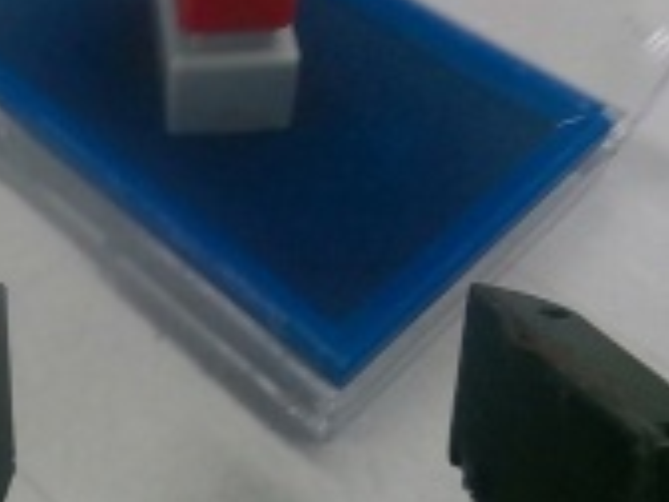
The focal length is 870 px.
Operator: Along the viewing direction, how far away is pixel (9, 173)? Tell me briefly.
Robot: About 17.0 cm.
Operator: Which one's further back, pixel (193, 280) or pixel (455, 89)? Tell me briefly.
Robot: Probably pixel (455, 89).
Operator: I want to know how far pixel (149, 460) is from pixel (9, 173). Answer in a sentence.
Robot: That's roughly 7.0 cm.
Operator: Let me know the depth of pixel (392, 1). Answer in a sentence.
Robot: Pixel (392, 1) sits about 19.5 cm away.
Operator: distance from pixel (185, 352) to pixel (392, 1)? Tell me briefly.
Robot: About 9.2 cm.
